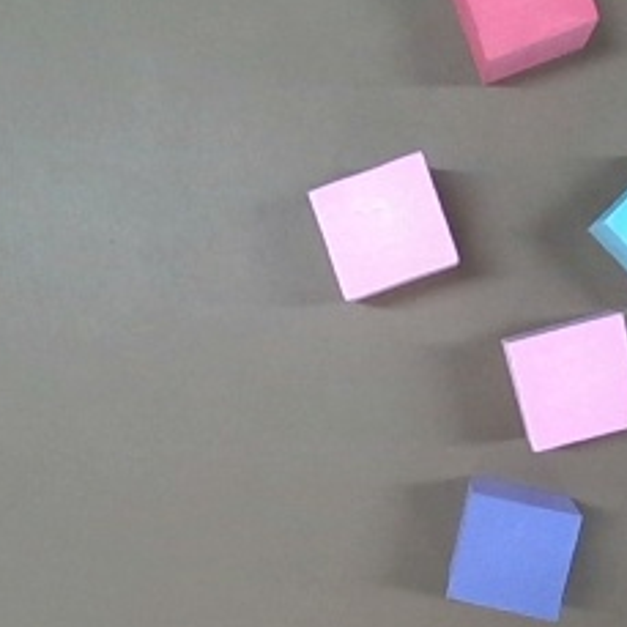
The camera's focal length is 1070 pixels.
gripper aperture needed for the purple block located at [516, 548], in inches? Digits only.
2.5
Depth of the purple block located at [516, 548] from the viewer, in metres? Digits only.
0.572
